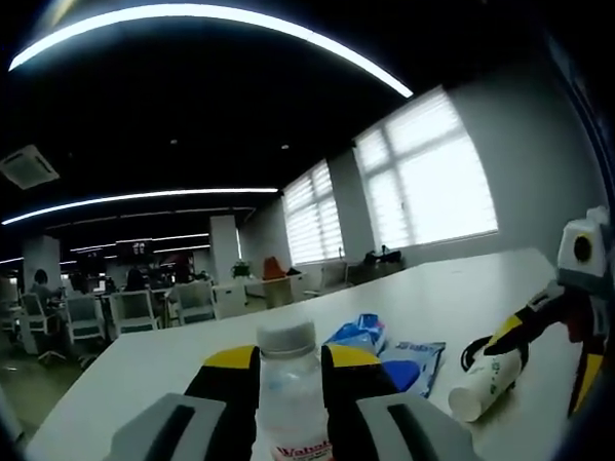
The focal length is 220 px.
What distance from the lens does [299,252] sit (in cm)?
461.6

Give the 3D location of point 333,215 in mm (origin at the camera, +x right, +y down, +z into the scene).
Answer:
(444, -267, 3744)

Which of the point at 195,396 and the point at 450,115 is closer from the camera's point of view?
the point at 195,396

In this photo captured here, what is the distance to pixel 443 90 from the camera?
1832 mm

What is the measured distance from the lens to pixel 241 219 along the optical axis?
561.7 centimetres

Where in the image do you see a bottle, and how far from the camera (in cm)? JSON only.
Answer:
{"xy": [293, 405], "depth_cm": 9.2}

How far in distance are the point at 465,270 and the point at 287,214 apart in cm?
432.6

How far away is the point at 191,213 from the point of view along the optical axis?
452.5 centimetres

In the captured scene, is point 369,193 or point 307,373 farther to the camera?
point 369,193

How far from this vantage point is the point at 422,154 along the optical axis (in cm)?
227.2

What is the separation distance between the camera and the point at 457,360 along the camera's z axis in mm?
251

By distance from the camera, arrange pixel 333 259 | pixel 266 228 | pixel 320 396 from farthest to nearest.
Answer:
1. pixel 266 228
2. pixel 333 259
3. pixel 320 396

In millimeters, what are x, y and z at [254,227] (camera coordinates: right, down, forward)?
(-1409, -87, 5620)

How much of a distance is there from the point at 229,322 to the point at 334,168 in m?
3.259

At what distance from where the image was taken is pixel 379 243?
115.93 inches

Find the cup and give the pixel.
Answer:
(481, 381)

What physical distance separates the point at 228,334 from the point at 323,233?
339.5cm

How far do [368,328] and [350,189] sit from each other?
3.090 meters

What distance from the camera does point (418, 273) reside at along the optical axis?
49.25 inches
